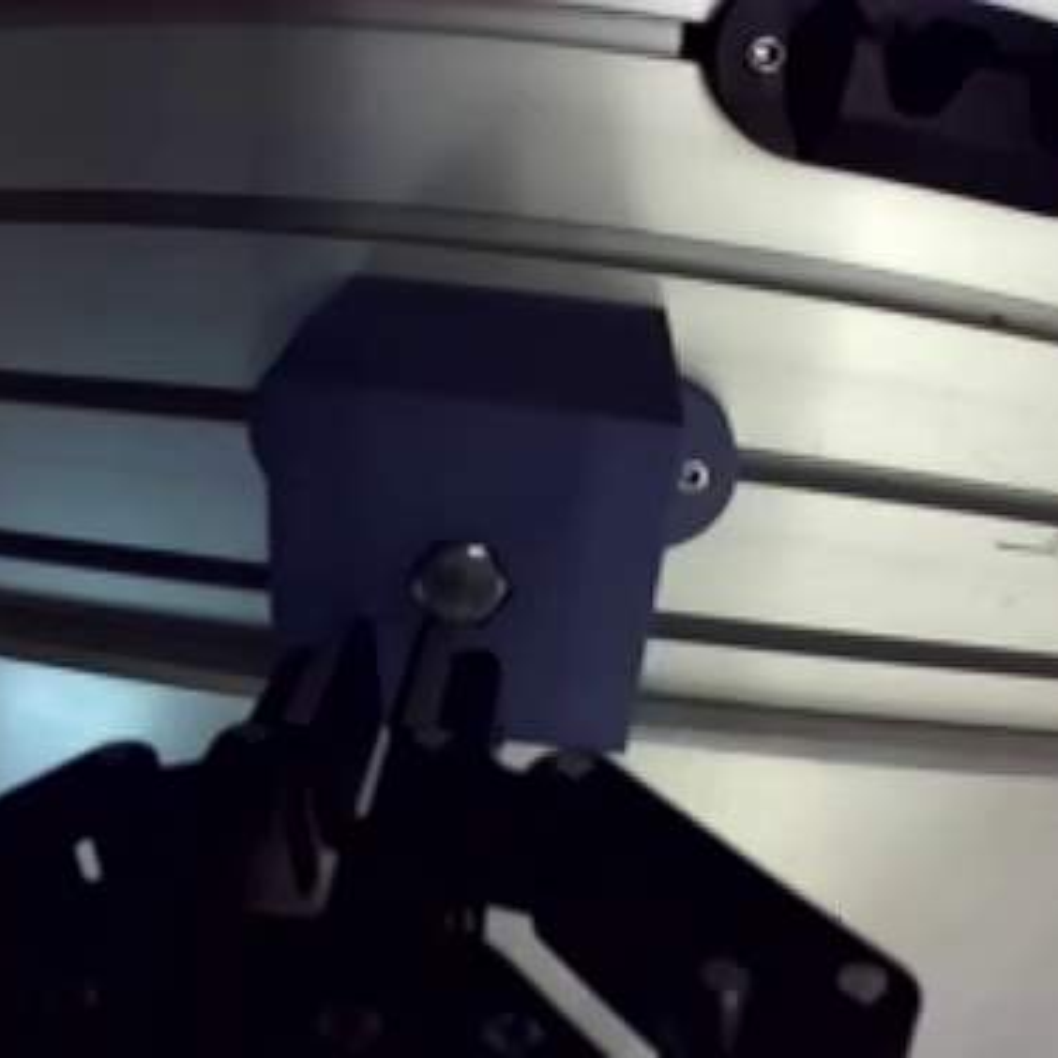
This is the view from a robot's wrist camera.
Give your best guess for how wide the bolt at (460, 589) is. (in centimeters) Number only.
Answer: 1.7
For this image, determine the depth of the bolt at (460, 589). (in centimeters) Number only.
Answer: 20.1
